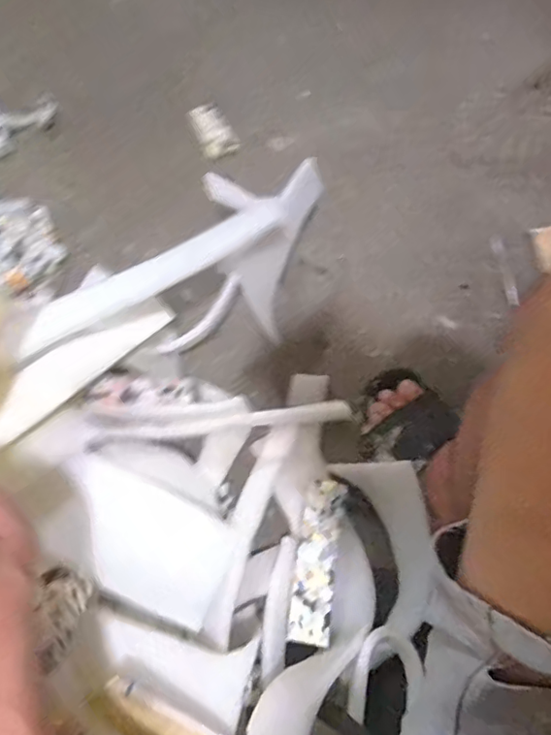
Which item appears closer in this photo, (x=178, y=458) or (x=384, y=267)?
(x=178, y=458)

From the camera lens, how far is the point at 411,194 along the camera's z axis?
77.8 centimetres

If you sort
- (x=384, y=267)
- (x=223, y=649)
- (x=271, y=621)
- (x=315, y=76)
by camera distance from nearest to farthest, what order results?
1. (x=223, y=649)
2. (x=271, y=621)
3. (x=384, y=267)
4. (x=315, y=76)

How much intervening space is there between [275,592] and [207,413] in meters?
0.207

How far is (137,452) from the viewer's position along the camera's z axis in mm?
606

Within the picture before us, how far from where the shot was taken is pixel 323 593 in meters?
0.561

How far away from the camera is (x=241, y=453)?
2.156 ft

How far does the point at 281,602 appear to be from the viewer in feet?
1.915

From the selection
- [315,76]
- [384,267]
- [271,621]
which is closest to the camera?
[271,621]

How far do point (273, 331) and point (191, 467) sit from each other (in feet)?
0.659

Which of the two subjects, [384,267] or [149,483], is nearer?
[149,483]

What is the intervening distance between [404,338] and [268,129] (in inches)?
15.02

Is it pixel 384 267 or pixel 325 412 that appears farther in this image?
pixel 384 267

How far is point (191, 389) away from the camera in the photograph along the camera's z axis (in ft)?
2.082

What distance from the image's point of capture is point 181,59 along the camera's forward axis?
94.1 centimetres

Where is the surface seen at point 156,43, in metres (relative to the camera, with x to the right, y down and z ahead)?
(-0.203, -0.555, 0.936)

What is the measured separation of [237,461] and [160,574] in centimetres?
15.8

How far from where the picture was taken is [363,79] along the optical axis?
0.855 m

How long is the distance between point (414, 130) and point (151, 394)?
1.860 feet

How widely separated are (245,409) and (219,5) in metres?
0.732

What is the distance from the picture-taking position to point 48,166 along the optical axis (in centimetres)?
84.5

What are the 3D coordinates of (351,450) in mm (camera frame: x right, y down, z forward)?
(95, 104, 685)

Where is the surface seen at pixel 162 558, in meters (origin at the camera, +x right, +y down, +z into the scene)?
(-0.115, 0.195, 0.559)
